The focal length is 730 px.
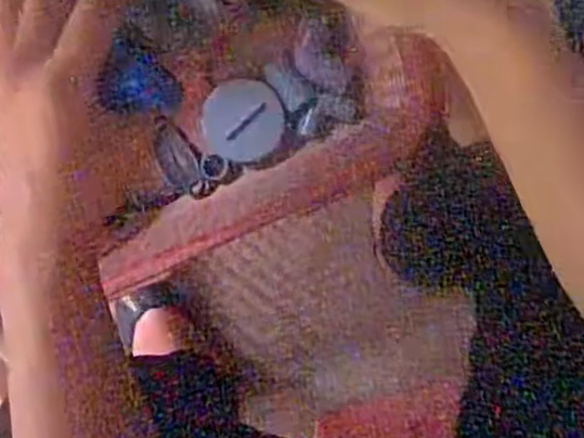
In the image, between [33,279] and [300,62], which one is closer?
[33,279]

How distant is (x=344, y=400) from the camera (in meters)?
0.908

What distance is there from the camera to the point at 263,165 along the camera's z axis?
0.881 meters

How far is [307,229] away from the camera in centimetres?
90.2

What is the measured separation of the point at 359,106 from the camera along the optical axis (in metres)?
0.840

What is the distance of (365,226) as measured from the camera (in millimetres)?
885

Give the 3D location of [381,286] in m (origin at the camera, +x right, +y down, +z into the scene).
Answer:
(0.109, 0.082, 0.891)

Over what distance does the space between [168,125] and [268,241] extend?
0.186 metres

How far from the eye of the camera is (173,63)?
81.9cm

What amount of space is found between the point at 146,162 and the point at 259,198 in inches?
5.55

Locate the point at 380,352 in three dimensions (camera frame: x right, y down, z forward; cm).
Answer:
(10.9, 16.4, 89.7)

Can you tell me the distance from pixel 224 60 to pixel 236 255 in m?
0.238

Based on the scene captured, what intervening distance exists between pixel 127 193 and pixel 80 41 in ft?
1.805

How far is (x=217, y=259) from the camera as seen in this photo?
0.907m

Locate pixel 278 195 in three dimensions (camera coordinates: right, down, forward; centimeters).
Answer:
(-1.6, -2.8, 89.5)

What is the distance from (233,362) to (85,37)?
0.646 metres

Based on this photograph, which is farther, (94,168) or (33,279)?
(94,168)

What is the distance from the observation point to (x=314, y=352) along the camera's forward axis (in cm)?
91.5

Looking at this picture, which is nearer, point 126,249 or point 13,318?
point 13,318

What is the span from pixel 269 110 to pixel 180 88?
10.4 cm

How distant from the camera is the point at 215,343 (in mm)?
911
